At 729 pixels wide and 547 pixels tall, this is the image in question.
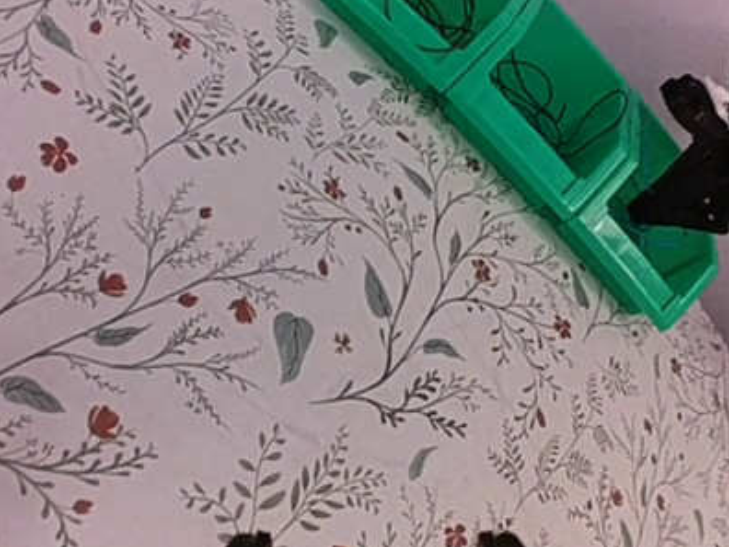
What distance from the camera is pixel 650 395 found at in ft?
1.417

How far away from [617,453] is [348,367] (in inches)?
8.18

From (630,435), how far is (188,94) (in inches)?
13.59

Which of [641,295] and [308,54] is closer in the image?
[308,54]

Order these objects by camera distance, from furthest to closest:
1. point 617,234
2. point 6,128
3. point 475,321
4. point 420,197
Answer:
point 617,234 → point 420,197 → point 475,321 → point 6,128

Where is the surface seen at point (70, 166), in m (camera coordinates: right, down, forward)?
(-0.119, -0.042, 0.233)

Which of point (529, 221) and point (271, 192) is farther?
point (529, 221)

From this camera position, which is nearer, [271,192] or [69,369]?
[69,369]

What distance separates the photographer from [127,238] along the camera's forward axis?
0.775 feet

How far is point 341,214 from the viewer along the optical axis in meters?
0.319

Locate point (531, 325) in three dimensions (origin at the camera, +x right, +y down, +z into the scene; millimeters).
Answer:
(102, 32, 376)

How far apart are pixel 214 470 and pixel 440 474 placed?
0.362 ft

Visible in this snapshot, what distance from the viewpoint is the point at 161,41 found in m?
0.296

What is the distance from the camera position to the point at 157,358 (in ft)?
0.726

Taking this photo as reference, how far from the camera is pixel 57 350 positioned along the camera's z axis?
19.8cm

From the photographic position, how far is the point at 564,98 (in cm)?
52.3

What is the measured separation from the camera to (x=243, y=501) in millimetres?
215

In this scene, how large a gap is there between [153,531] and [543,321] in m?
0.274

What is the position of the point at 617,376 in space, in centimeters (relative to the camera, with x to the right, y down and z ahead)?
(17.7, 7.4, 41.3)

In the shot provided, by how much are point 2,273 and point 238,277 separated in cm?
9.8

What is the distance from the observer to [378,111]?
38.3cm

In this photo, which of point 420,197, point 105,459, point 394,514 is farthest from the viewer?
point 420,197

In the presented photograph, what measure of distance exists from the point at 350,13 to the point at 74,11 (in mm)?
195
